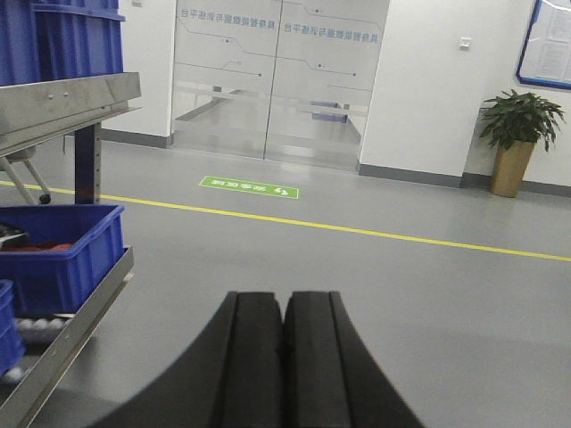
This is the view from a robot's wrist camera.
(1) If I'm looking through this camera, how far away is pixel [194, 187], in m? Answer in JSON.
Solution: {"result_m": 3.244}
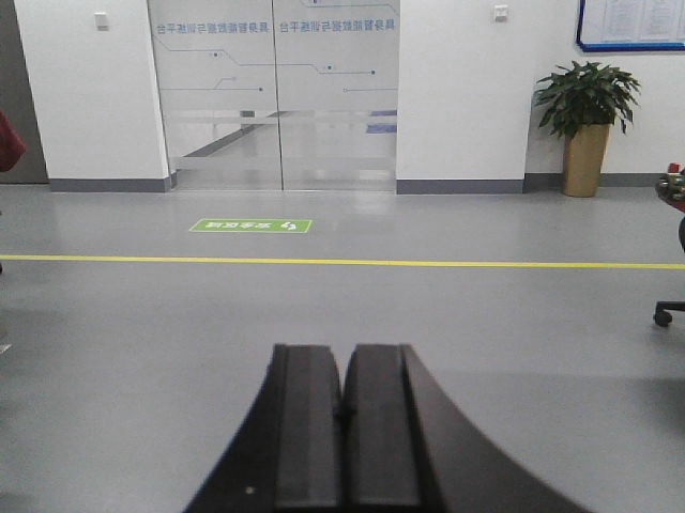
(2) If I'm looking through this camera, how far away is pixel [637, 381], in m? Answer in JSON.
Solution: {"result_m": 1.731}
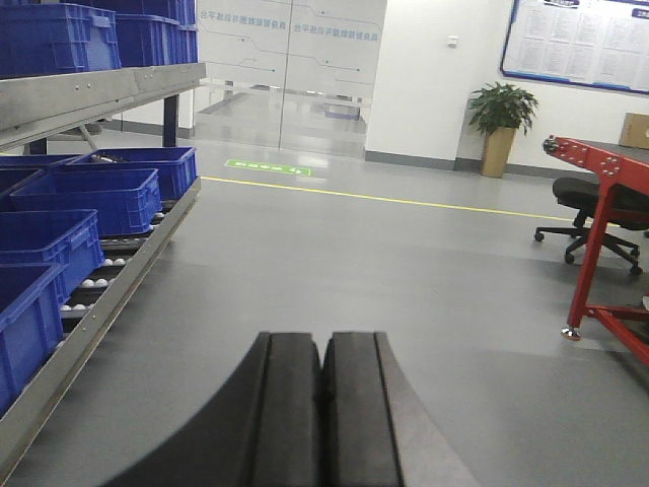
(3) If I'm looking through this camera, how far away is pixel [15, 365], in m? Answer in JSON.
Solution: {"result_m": 0.929}
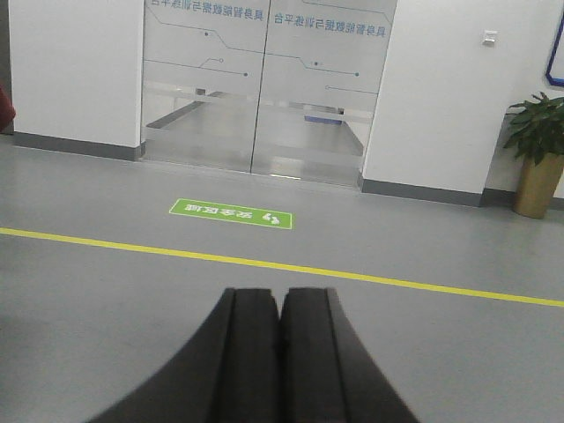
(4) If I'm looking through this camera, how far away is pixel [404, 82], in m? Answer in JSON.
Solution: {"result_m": 3.340}
